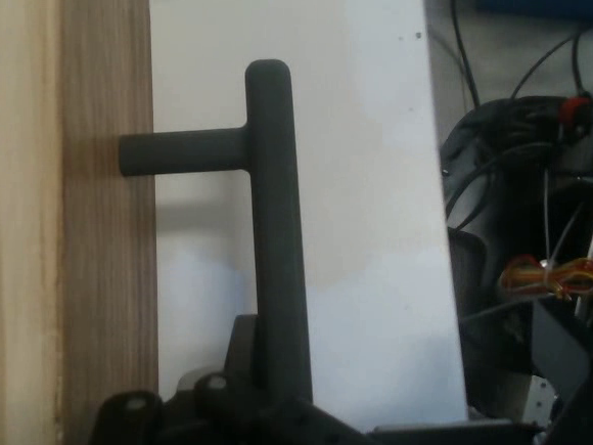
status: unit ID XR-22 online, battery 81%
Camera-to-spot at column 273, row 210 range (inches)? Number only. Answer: 6.5
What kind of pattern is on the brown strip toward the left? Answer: Wood grain
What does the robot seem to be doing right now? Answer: It seems to be gripping or reaching for a dark T-shaped bar.
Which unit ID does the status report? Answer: The unit ID is XR-22.
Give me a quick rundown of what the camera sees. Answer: A dark bar with a short side post sits in front of a pale flat panel, with the dark gripper at the bottom edge. Wood-toned surfaces run down the left side. The right side is cluttered with cables, a bundle of orange-ish wires and other dark gear.
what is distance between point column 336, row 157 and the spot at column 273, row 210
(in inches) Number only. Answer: 4.5
